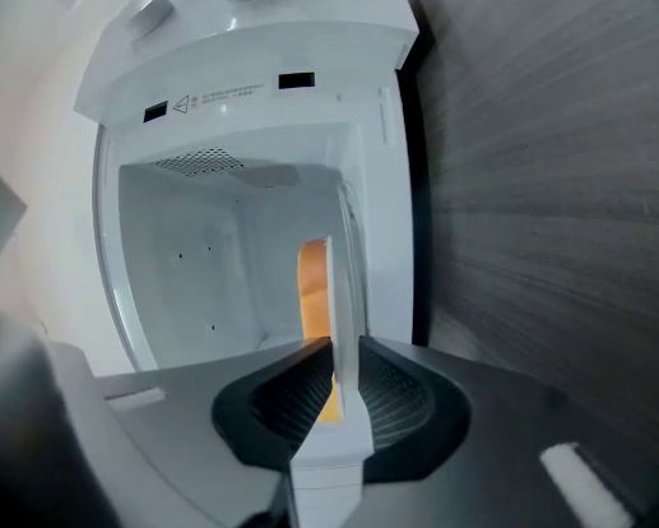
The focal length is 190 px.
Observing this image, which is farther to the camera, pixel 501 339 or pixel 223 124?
pixel 223 124

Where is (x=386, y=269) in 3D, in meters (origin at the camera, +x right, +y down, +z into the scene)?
(0.037, 0.004, 0.121)

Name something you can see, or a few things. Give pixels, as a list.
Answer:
- white plate [344,292]

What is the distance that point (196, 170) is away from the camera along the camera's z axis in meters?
0.147

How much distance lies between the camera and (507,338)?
0.210 feet

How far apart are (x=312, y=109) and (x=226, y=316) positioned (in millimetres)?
306

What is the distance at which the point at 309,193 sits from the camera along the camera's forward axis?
0.313 metres

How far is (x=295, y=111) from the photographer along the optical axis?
94 mm

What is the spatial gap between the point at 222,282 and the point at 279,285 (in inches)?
4.14

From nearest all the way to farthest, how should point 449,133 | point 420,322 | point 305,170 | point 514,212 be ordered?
point 514,212, point 449,133, point 420,322, point 305,170

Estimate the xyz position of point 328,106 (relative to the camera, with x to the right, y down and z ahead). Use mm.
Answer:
(-2, -94, 93)

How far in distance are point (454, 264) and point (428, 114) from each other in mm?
101

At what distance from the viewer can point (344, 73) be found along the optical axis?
0.282 feet

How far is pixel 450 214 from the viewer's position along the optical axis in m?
0.099

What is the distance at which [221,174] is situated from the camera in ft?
0.572

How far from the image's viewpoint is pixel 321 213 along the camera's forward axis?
1.064 feet

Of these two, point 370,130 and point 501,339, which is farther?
point 370,130

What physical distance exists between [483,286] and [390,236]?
0.061 metres
